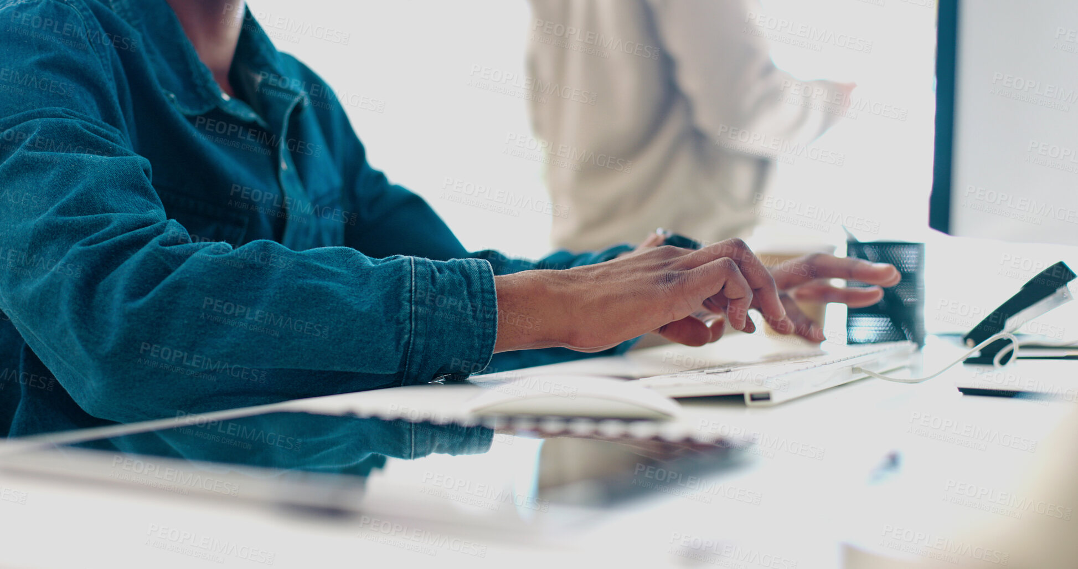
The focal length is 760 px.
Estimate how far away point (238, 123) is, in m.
0.806
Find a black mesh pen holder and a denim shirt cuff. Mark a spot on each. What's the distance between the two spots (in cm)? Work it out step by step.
Black mesh pen holder: pixel (895, 298), depth ≈ 87.9 cm
Denim shirt cuff: pixel (450, 319), depth ≈ 51.3 cm
Difference across the image ≈ 47.0 cm
Depth difference = 87.9 − 51.3 = 36.6 cm
Total distance = √(difference across the image² + depth difference²) = √(47.0² + 36.6²) = 59.6 cm
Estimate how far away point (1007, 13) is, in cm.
71.0
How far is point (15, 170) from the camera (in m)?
0.504
